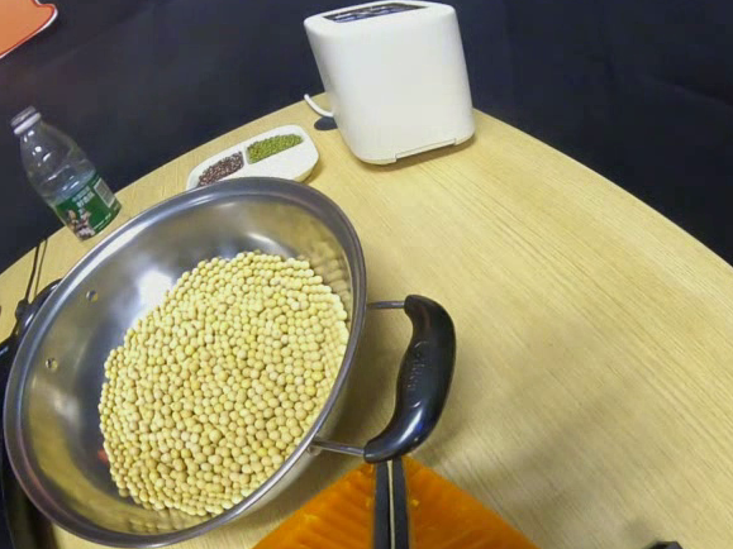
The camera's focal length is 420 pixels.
Of point x=677, y=71 and point x=400, y=91, the lower depth value goes to point x=400, y=91.
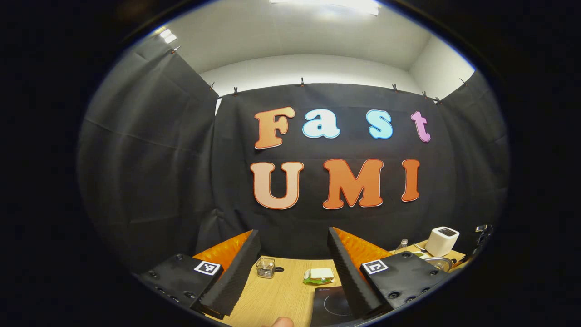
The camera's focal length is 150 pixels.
Of point x=253, y=130 and point x=357, y=204, the lower depth value goes to point x=357, y=204.
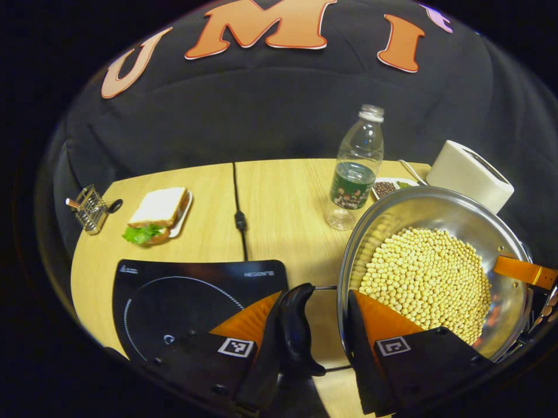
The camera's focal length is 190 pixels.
Of point x=185, y=217 and point x=301, y=275, the lower depth value goes to point x=301, y=275.
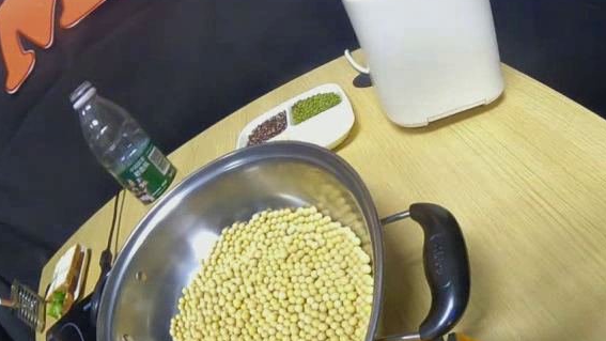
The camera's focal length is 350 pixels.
Of point x=595, y=58 and point x=478, y=305, the lower depth value goes to point x=478, y=305.
